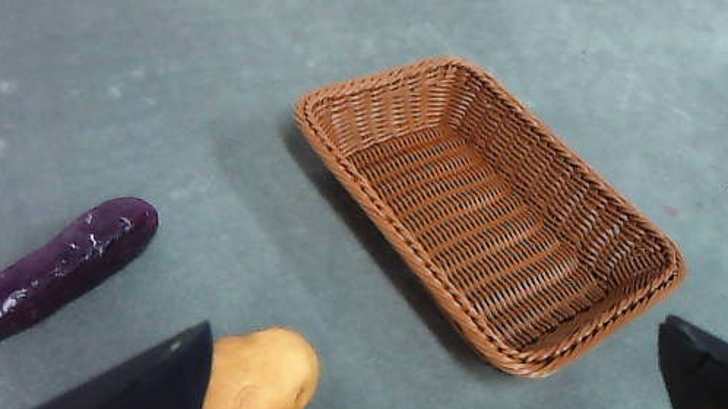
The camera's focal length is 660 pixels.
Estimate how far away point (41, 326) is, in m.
0.42
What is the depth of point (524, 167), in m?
0.59
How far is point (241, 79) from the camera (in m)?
0.63
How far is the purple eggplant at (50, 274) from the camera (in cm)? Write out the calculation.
True size: about 3.8 cm
Endpoints: (34, 251), (69, 302)
Size in pixels = sqrt((69 - 34)^2 + (302 - 251)^2) = 62 px
Distance = focal length * true size / size in pixels = 660 * 3.8 / 62 = 40.5 cm
